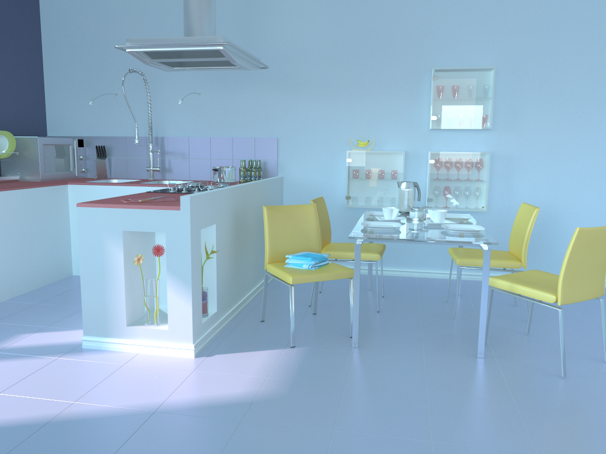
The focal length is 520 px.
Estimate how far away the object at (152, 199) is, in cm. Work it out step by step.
Opposite edges: (121, 199), (175, 198)
Physical span ≈ 28.6 cm
Span in pixels = √((175 − 121)² + (199 − 198)²) = 54 px
Depth = focal length × physical span / span in pixels = 520 × 28.6 / 54 = 275.4 cm
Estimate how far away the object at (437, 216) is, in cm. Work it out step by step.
Opposite edges: (427, 212), (447, 212)
Physical span ≈ 11.8 cm
Span in pixels = 447 − 427 = 20 px
Depth = focal length × physical span / span in pixels = 520 × 11.8 / 20 = 306.8 cm
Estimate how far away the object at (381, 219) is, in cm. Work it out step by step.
Opposite edges: (376, 219), (406, 220)
Physical span ≈ 18.5 cm
Span in pixels = √((406 − 376)² + (220 − 219)²) = 30 px
Depth = focal length × physical span / span in pixels = 520 × 18.5 / 30 = 320.7 cm
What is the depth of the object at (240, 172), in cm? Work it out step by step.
Opposite edges: (241, 160), (240, 182)
Physical span ≈ 17.9 cm
Span in pixels = √((241 − 240)² + (182 − 160)²) = 22 px
Depth = focal length × physical span / span in pixels = 520 × 17.9 / 22 = 423.1 cm
